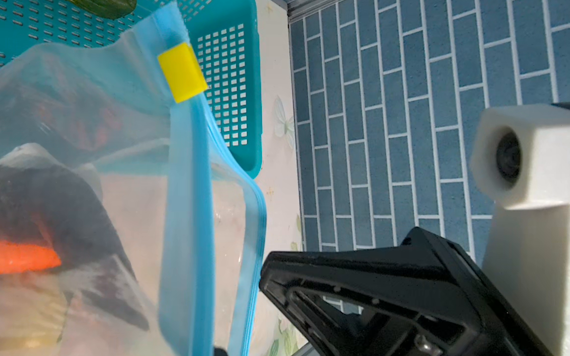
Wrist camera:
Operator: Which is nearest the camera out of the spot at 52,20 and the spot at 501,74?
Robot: spot at 52,20
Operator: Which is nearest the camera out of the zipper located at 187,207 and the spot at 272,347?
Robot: zipper located at 187,207
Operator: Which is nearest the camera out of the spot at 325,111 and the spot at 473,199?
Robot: spot at 473,199
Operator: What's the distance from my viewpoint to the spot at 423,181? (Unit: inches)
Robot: 29.0
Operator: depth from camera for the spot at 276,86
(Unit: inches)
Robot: 29.1
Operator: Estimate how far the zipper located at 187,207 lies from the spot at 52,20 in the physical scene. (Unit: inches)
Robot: 13.9
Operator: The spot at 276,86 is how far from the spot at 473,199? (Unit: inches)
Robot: 16.3
